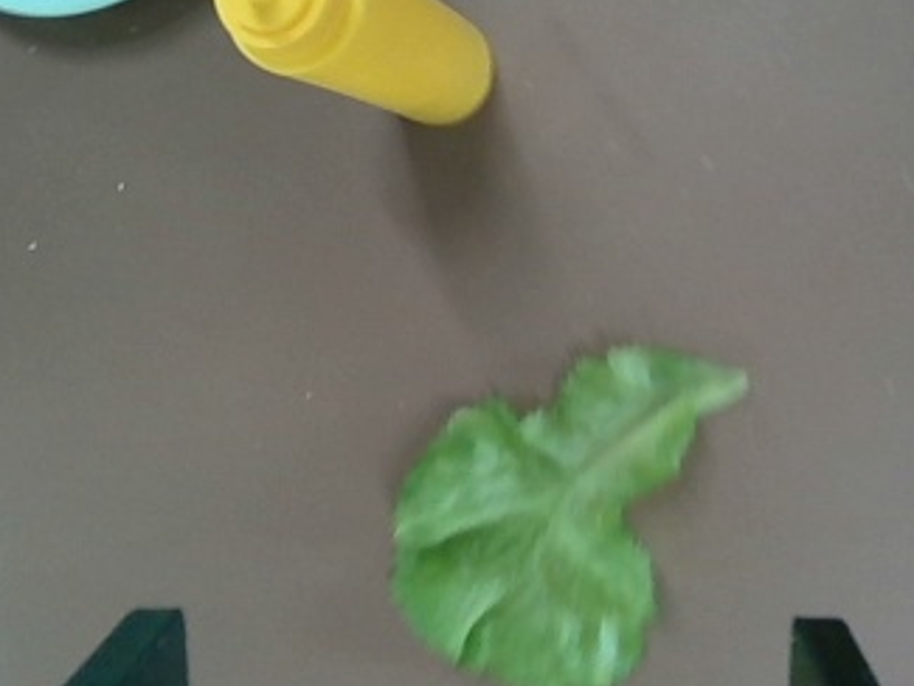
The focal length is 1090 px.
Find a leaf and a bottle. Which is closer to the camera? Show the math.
Leaf: at (549, 524), depth ~ 44.1 cm
Bottle: at (358, 35), depth ~ 33.9 cm
Compare the depths: 33.9 < 44.1
Closer: bottle
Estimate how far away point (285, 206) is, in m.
0.48
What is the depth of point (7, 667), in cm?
50.8
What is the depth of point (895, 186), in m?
0.43
